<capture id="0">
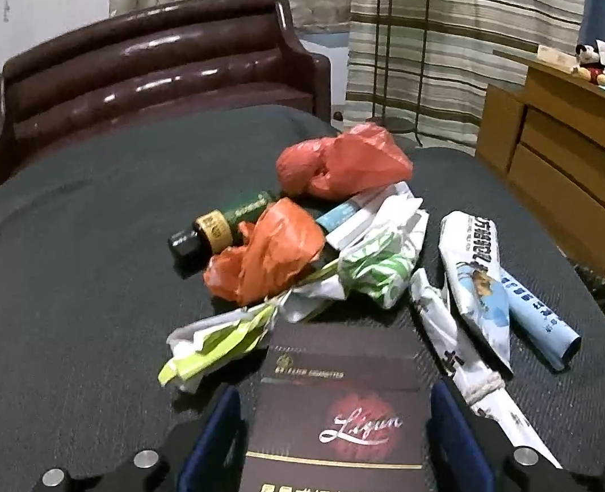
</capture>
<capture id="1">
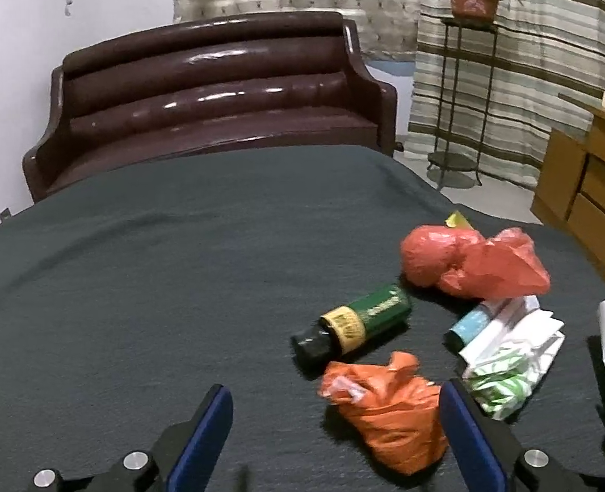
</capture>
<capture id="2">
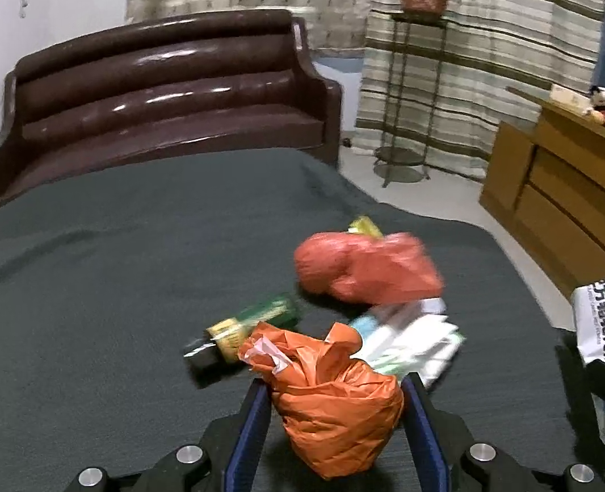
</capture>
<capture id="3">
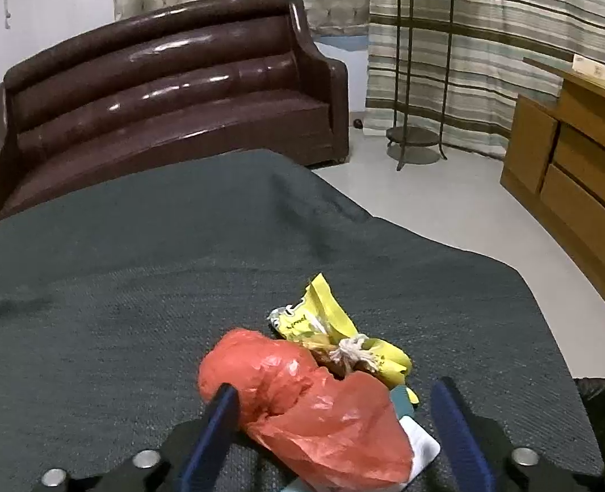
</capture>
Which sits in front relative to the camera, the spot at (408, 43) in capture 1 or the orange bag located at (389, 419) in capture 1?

the orange bag located at (389, 419) in capture 1

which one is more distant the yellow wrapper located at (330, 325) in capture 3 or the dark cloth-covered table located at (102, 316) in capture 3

the dark cloth-covered table

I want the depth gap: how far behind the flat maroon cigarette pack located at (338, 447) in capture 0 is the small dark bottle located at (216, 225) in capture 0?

~10.0 cm

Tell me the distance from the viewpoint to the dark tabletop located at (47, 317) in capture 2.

~20.4 cm

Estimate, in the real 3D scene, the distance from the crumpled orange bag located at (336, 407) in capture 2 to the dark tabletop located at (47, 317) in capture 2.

~23.1 cm

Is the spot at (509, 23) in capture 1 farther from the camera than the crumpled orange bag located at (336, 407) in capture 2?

yes

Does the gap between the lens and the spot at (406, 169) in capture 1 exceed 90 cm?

no

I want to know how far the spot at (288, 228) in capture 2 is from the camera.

~29.8 cm

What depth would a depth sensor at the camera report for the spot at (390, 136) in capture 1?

~160.7 cm

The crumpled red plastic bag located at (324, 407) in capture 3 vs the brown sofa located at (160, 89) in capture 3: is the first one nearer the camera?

yes

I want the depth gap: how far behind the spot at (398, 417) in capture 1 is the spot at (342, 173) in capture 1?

~30.7 cm

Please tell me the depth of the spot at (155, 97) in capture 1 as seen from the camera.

~169.3 cm

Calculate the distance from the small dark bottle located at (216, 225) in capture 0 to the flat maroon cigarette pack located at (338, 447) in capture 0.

~13.0 cm

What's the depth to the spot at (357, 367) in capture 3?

~14.4 cm

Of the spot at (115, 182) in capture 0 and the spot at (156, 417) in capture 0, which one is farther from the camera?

the spot at (115, 182) in capture 0

